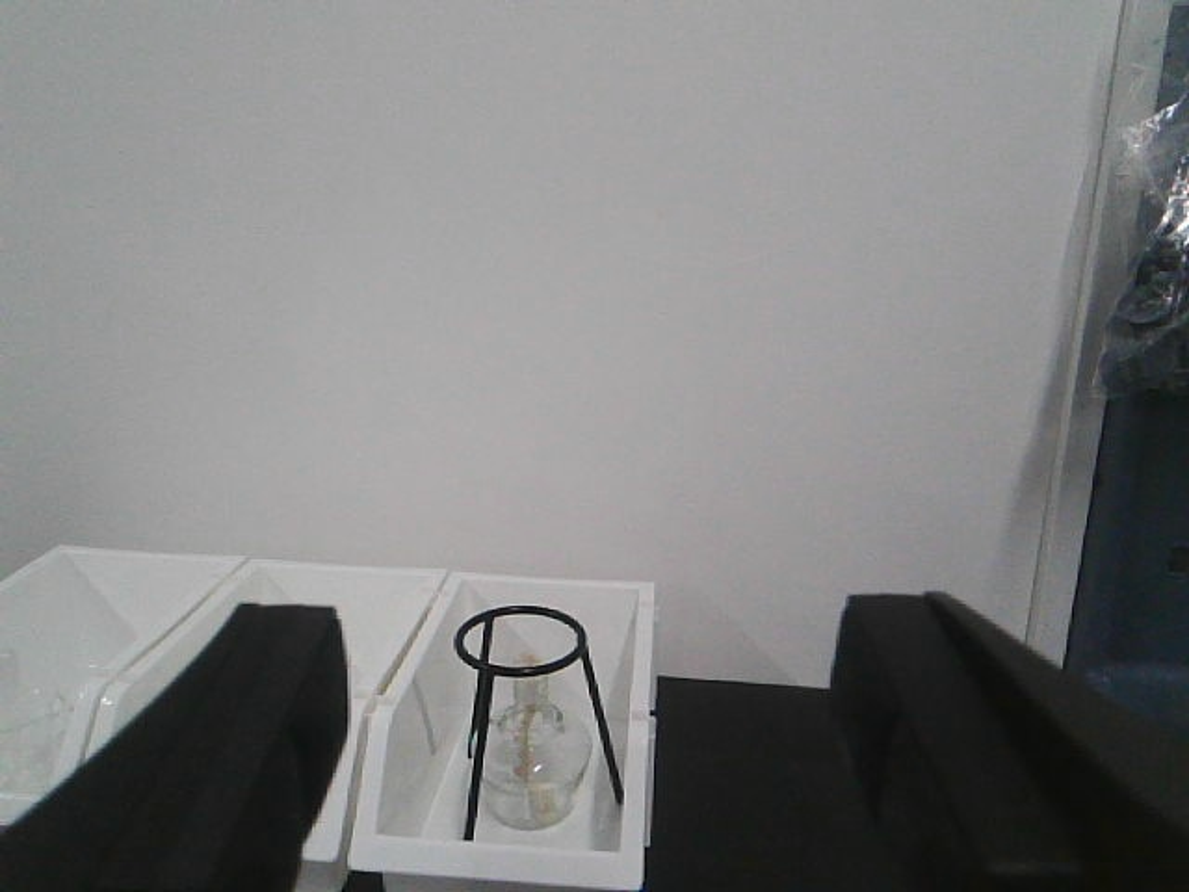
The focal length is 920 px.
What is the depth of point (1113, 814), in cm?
7.1
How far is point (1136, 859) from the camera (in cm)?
6.8
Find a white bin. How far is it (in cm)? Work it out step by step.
Position in the image: (411, 816)
Edge pixels: (369, 728), (650, 743)
Size in pixels = √((650 - 369)² + (743 - 728)²) = 281 px
Real size ≈ 15.3 cm
Distance = focal length × real size / size in pixels = 920 × 15.3 / 281 = 50.1 cm
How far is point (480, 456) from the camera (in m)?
0.734
